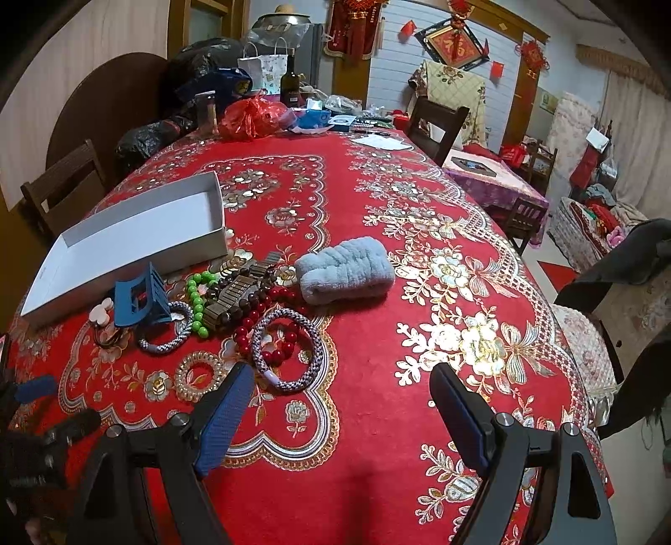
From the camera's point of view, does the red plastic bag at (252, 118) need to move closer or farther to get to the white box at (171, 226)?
closer
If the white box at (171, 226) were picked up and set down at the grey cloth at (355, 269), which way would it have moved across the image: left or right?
right
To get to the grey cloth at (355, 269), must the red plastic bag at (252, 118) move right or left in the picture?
right
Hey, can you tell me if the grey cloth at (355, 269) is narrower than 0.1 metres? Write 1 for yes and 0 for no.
1
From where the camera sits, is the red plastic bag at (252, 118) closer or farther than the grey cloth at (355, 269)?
farther
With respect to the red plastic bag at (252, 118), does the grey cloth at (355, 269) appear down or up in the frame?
down
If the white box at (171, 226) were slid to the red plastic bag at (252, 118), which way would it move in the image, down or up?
up
